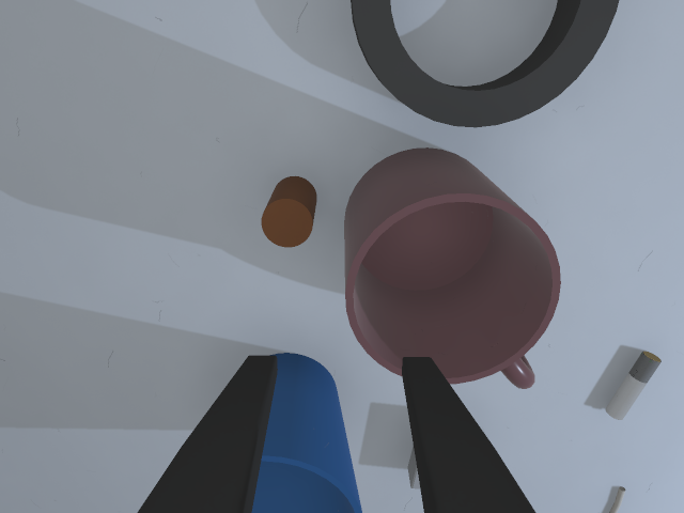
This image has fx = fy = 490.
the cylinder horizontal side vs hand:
Left.
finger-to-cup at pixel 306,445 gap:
3.8 inches.
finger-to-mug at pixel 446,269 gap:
5.7 inches.
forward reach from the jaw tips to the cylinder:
3.7 inches.
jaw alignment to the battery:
6.7 inches right, then 4.1 inches down.
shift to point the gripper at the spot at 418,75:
1.3 inches right, then 2.6 inches up.
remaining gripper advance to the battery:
4.9 inches.
